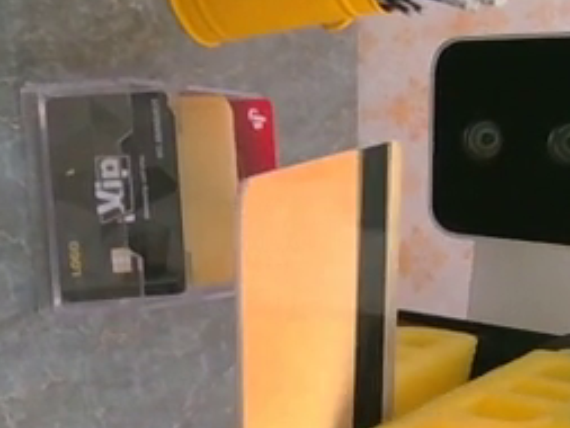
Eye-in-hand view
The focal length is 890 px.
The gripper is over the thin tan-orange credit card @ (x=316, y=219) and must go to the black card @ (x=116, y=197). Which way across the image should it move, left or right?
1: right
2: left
2
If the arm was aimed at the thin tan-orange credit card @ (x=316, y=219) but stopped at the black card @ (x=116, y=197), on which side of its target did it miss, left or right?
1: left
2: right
1
